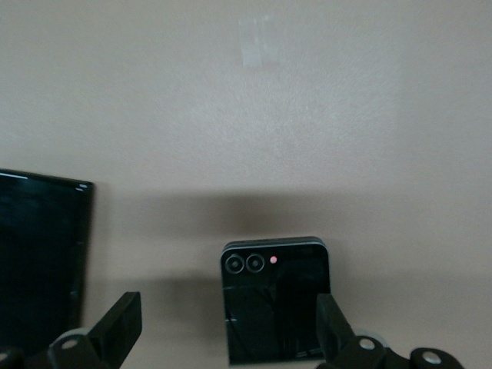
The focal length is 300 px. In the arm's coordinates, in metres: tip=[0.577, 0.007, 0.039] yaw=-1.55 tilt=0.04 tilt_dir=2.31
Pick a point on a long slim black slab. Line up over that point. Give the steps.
Long slim black slab: at (38, 262)
Spot straight below the gripper: (233, 282)
Error right in the picture ≈ -0.135 m
Error up in the picture ≈ 0.009 m
Picture right, in the arm's axes = (cos(yaw), sin(yaw)) = (cos(-1.55), sin(-1.55)) = (0.021, -1.000)
Picture up, in the arm's axes = (-sin(yaw), cos(yaw)) = (1.000, 0.021)
Move = error right * picture right + error up * picture up = -0.135 * (0.021, -1.000) + 0.009 * (1.000, 0.021) = (0.006, 0.135) m
New position = tip + move = (0.577, 0.007) + (0.006, 0.135) = (0.583, 0.142) m
Distance to move = sqrt(0.006^2 + 0.135^2) = 0.135 m
Lined up to begin with (within 0.02 m)? 0.135 >= 0.02, so no
